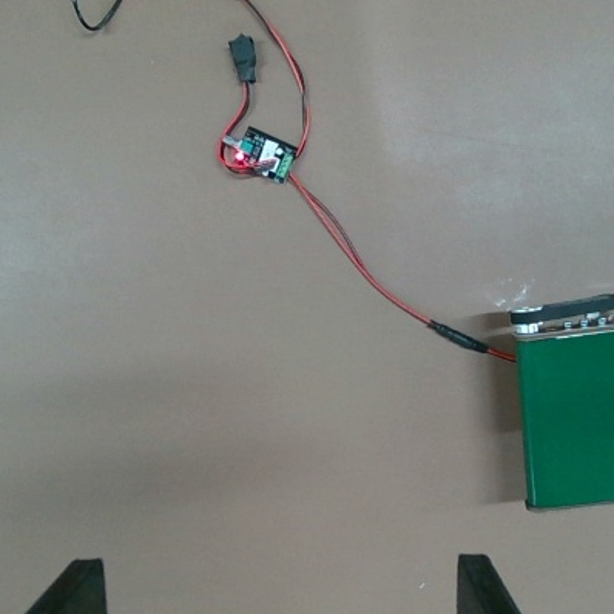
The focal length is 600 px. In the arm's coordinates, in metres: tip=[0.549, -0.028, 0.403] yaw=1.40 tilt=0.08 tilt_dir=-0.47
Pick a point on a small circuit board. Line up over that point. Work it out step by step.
Small circuit board: pixel (267, 153)
Going straight down, the gripper lands at: (322, 340)
Offset right in the image ≈ -0.045 m
Offset up in the image ≈ 0.172 m
Image right, in the arm's axes = (cos(yaw), sin(yaw)) = (cos(1.40), sin(1.40)) = (0.170, 0.985)
Image up, in the arm's axes = (-sin(yaw), cos(yaw)) = (-0.985, 0.170)
Move = offset right × image right + offset up × image up = -0.045 × (0.170, 0.985) + 0.172 × (-0.985, 0.170) = (-0.177, -0.015) m
New position = tip + move = (0.549, -0.028) + (-0.177, -0.015) = (0.372, -0.043) m
Length of the move = √((-0.177)² + (-0.015)²) = 0.178 m
Lined up before moving (within 0.02 m)? 0.178 ≥ 0.02, so no
